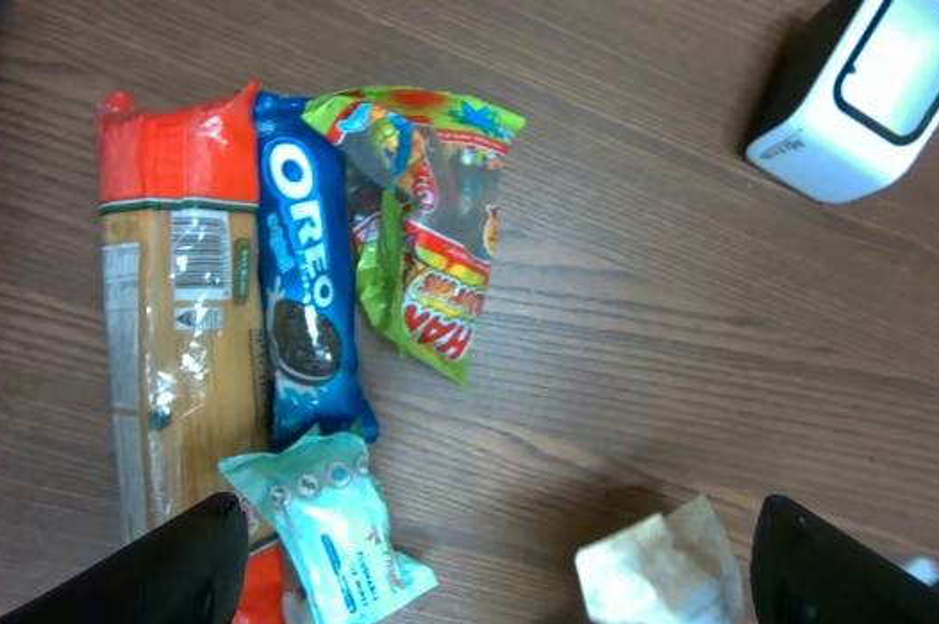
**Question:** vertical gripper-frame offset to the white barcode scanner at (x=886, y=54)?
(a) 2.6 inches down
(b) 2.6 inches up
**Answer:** b

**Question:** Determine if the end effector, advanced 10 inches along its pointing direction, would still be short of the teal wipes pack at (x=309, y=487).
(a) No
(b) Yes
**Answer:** a

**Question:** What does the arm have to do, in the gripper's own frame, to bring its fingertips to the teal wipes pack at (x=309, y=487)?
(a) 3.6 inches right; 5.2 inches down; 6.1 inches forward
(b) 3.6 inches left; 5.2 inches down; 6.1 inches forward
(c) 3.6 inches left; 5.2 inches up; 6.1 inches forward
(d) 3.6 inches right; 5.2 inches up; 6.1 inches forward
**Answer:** b

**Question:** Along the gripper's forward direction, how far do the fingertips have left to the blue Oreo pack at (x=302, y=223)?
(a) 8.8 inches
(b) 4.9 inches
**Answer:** a

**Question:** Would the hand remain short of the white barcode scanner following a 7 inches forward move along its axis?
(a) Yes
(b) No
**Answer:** a

